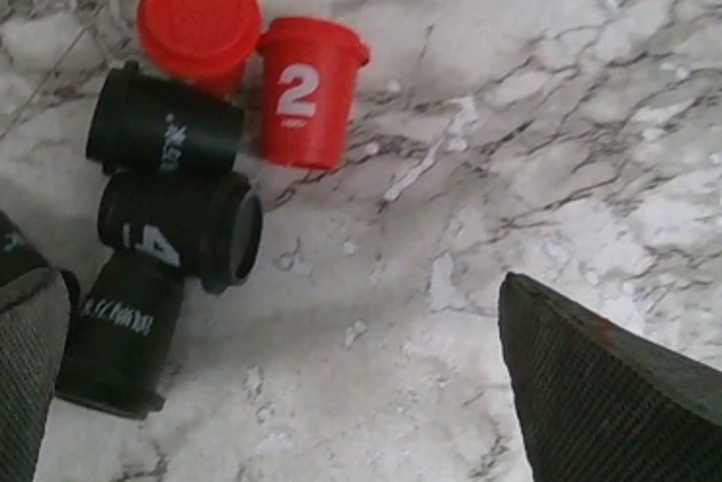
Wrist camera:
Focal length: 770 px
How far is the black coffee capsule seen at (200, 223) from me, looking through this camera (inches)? Approximately 8.4 inches.
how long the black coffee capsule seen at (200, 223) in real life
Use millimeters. It comes to about 47 millimeters.
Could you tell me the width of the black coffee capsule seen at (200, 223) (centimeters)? Around 2.7 centimeters across.
